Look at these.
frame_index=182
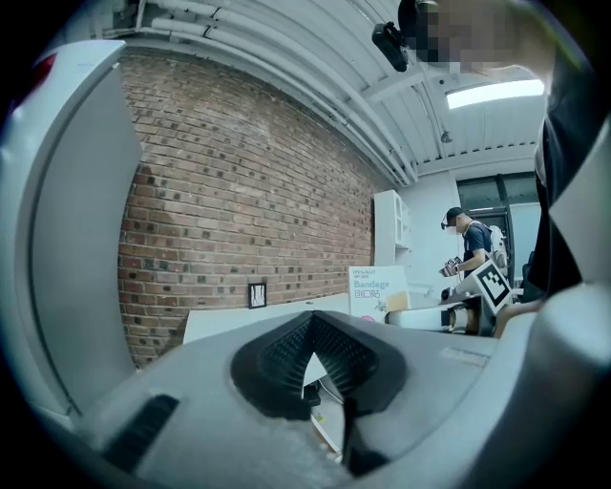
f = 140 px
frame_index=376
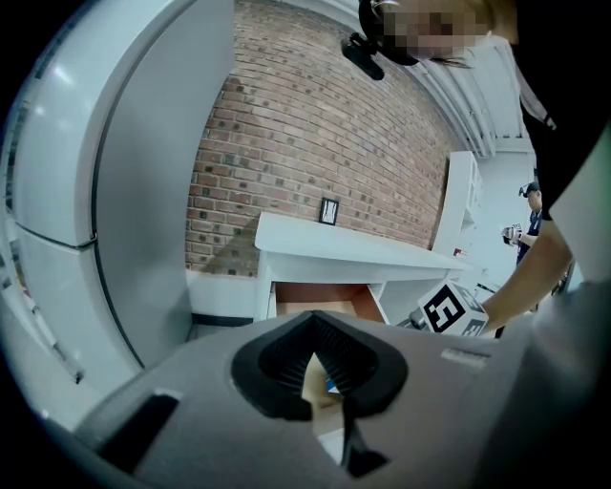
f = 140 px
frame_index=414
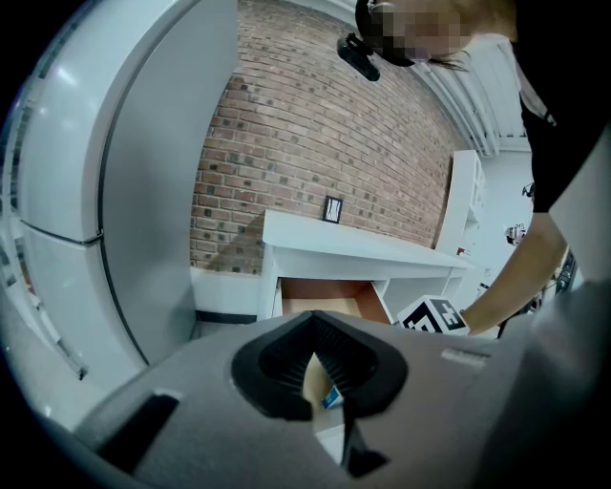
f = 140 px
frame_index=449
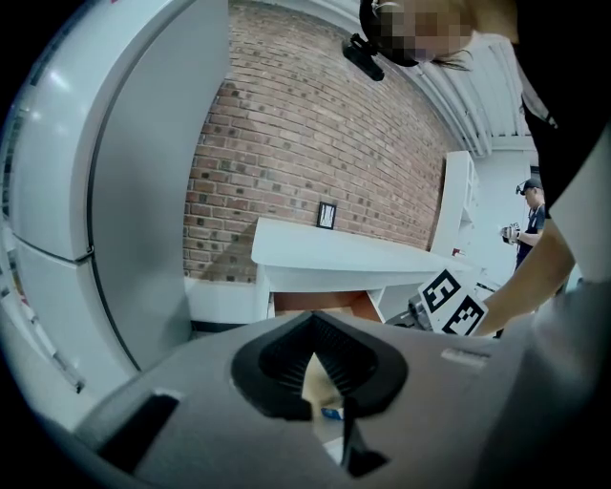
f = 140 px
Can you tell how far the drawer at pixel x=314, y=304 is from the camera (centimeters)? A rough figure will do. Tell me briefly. Looks like 39 cm.
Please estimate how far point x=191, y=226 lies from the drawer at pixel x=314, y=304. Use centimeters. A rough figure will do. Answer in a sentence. I'd say 70 cm.
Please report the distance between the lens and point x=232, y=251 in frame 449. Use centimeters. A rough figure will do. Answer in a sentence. That's 72 cm.
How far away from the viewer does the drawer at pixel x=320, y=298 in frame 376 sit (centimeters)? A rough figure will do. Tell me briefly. 41 cm or so.
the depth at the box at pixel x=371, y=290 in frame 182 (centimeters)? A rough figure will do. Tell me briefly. 19 cm or so.
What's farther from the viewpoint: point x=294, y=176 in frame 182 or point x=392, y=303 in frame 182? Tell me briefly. Farther: point x=294, y=176 in frame 182
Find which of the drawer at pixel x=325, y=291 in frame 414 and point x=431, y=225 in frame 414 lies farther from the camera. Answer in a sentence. It's point x=431, y=225 in frame 414.
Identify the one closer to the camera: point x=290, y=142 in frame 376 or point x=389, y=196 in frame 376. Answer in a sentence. Point x=290, y=142 in frame 376 is nearer the lens.
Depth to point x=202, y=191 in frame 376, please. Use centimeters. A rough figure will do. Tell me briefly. 60 cm, roughly.
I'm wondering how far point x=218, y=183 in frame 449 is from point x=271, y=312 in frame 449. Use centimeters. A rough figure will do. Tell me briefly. Around 67 cm, point to point.
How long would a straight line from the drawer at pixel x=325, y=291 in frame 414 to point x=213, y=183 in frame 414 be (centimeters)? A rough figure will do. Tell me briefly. Around 72 cm.
